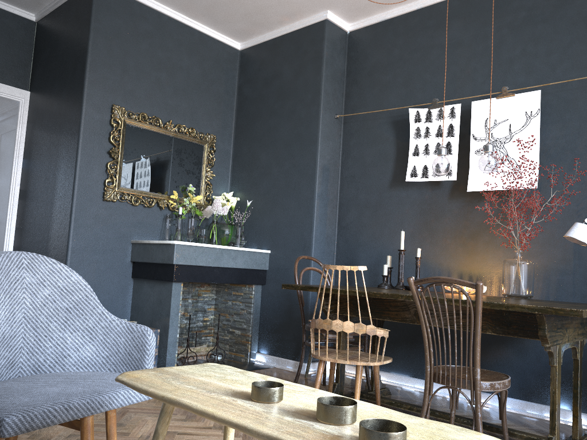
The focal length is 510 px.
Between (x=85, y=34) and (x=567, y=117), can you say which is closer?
(x=567, y=117)

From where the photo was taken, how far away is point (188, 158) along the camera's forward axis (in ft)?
14.9

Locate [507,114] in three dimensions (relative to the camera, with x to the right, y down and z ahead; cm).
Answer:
(143, -76, 339)

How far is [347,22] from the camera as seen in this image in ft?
14.6

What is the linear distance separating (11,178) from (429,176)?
360 centimetres

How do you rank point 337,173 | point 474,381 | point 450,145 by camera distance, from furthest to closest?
point 337,173, point 450,145, point 474,381

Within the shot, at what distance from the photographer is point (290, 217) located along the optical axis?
4.34 m

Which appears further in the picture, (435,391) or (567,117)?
(567,117)

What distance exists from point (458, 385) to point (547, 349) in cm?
48

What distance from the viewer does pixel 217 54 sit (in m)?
4.83

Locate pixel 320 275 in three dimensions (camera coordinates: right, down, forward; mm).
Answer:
(220, 390, 4199)

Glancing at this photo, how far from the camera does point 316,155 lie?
13.8 ft

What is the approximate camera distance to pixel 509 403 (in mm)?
3254

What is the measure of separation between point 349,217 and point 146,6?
247 cm

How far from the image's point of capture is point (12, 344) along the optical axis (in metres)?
1.63

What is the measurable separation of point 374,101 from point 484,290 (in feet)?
6.13

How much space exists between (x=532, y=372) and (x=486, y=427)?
29.3 inches

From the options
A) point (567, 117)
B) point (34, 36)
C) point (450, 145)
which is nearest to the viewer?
point (567, 117)

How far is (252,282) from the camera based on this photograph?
4336mm

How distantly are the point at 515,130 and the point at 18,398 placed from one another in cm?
316

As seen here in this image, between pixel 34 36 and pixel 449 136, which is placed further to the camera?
pixel 34 36

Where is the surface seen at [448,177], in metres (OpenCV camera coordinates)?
(1.11, -0.36, 3.63)

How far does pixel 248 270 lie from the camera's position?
430 centimetres
